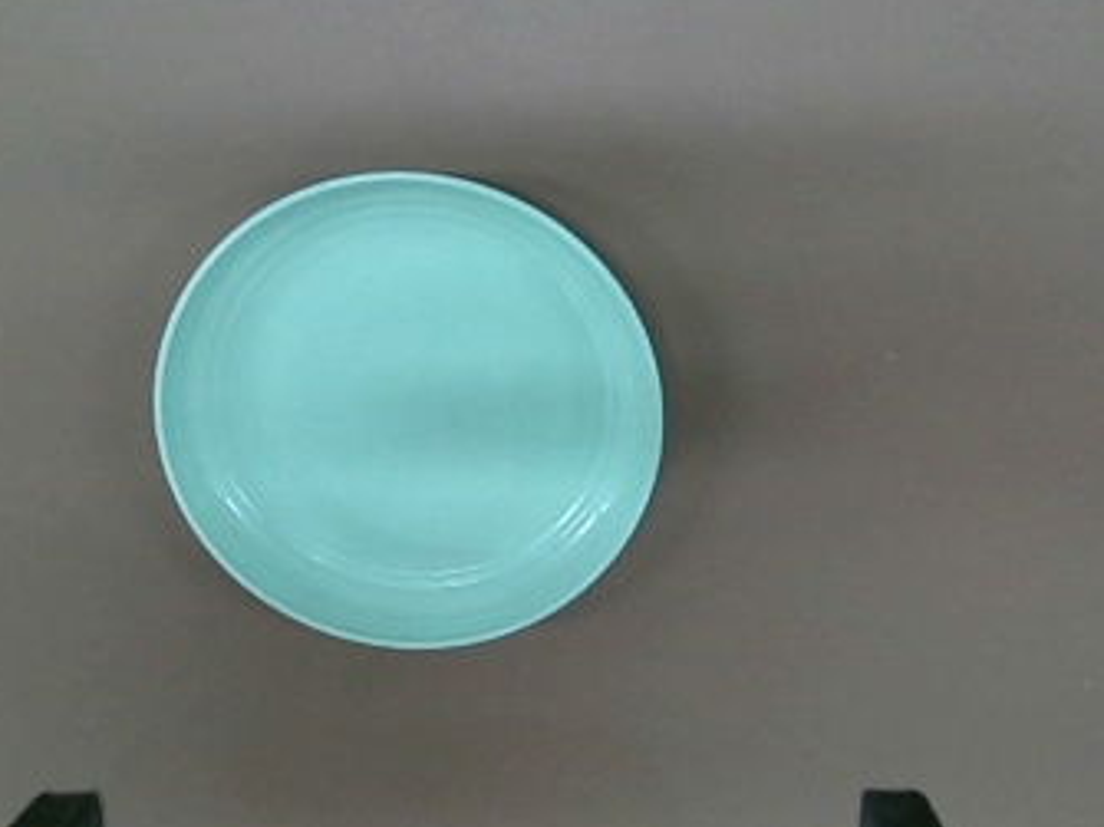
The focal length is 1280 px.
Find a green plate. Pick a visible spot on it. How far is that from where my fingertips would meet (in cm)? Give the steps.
Where the fingertips would meet: pixel (486, 820), depth ~ 16.4 cm
Green plate: pixel (406, 380), depth ~ 51.1 cm
Forward = object depth - fingertip depth = 51.1 - 16.4 = 34.7 cm
Right of the fingertips ~ -5.4 cm
Down from the fingertips ~ -4.5 cm
Distance = sqrt(forward**2 + right**2 + down**2) = sqrt(34.7**2 + (-5.4)**2 + (-4.5)**2) = 35.4 cm
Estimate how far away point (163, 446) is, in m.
0.493
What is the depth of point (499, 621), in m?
0.522
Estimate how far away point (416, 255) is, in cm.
49.3
